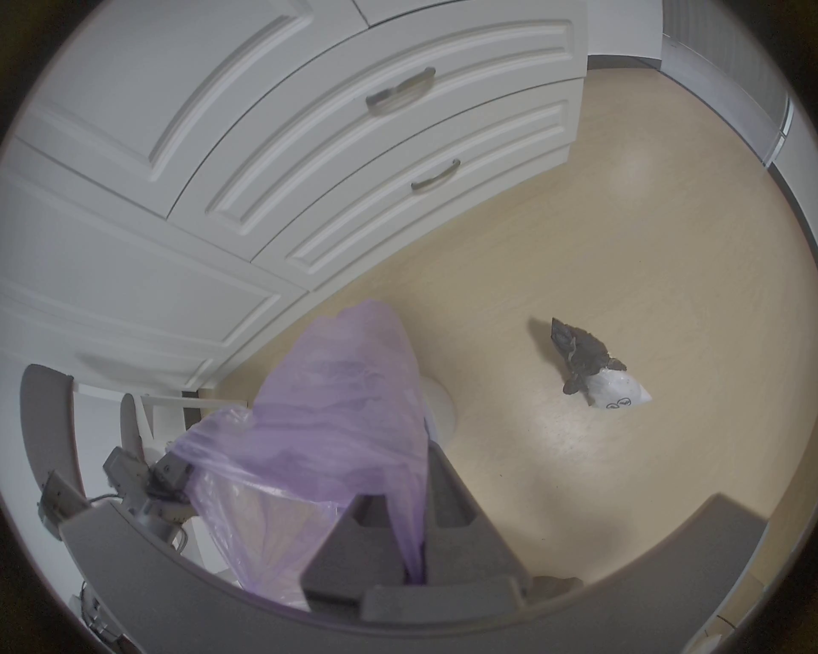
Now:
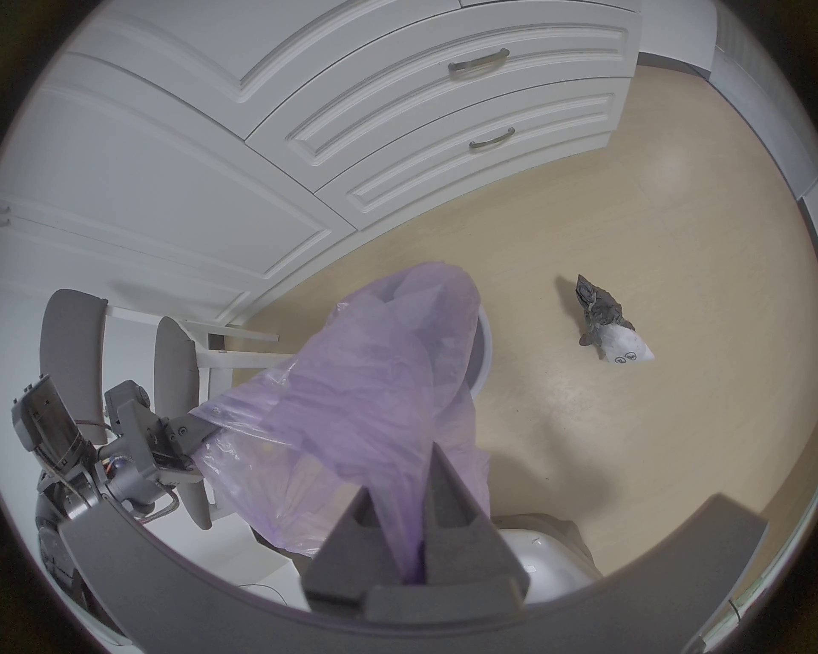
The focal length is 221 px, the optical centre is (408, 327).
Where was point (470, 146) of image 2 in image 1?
[413, 187]
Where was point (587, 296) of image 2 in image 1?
[565, 342]
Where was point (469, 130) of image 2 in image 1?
[407, 170]
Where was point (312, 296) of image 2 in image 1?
[275, 360]
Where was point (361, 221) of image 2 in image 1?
[310, 282]
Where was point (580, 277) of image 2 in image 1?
[555, 321]
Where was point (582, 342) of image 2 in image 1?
[566, 391]
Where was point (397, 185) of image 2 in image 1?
[340, 241]
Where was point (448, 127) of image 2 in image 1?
[382, 170]
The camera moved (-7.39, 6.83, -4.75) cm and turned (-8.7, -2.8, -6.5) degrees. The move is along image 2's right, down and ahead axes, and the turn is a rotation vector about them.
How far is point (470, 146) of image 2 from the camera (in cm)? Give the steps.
Match in image 1: (413, 187)
Lens distortion: too large to triangulate
Depth ≈ 38.6 cm
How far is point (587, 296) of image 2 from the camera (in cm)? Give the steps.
Match in image 1: (565, 342)
Lens distortion: too large to triangulate
Depth ≈ 35.0 cm
